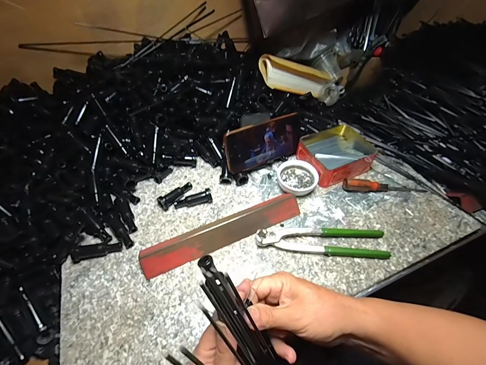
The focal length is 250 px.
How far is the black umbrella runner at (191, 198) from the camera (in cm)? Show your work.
Edges: (174, 203), (211, 195)
Physical span parallel to the image plane ~ 6.7 cm
Span in pixels = sqrt((211 - 174)**2 + (203 - 195)**2) = 38 px
Depth = focal length * physical span / span in pixels = 250 * 6.7 / 38 = 44.1 cm
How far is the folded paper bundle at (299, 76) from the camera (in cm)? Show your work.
Edges: (258, 60), (330, 82)
Physical span parallel to the image plane ~ 18.1 cm
Span in pixels = sqrt((330 - 258)**2 + (82 - 60)**2) = 75 px
Depth = focal length * physical span / span in pixels = 250 * 18.1 / 75 = 60.3 cm
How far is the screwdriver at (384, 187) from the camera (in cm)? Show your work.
Edges: (342, 187), (427, 190)
Physical span parallel to the image plane ~ 15.3 cm
Span in pixels = sqrt((427 - 342)**2 + (190 - 187)**2) = 85 px
Depth = focal length * physical span / span in pixels = 250 * 15.3 / 85 = 45.0 cm
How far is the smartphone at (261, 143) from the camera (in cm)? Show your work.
Edges: (225, 154), (300, 132)
Physical span parallel to the image plane ~ 14.8 cm
Span in pixels = sqrt((300 - 225)**2 + (154 - 132)**2) = 78 px
Depth = focal length * physical span / span in pixels = 250 * 14.8 / 78 = 47.4 cm
